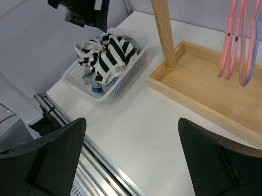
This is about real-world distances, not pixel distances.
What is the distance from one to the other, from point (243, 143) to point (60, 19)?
2.862 feet

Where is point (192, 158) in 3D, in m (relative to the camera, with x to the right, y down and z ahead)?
(0.044, 0.043, 0.113)

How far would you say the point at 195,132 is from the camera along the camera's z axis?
107 millimetres

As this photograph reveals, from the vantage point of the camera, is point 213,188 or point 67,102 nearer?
point 213,188

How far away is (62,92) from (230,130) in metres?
0.721

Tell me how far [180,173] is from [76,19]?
0.555m

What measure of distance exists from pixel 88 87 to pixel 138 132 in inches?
13.20

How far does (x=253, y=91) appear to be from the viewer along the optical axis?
1.718 feet

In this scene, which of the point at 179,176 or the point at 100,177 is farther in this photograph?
the point at 100,177

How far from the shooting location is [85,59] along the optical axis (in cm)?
62.2

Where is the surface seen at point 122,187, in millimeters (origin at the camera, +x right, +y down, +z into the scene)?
(-26, 277, 495)

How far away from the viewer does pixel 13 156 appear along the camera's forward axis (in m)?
0.065

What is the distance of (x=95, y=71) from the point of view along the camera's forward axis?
0.613 metres

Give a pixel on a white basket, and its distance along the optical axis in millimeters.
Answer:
(119,87), 632 millimeters

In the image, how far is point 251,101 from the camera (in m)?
0.510

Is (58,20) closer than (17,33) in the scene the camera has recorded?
No

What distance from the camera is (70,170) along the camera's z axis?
114 millimetres

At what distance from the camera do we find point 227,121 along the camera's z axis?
0.455 metres
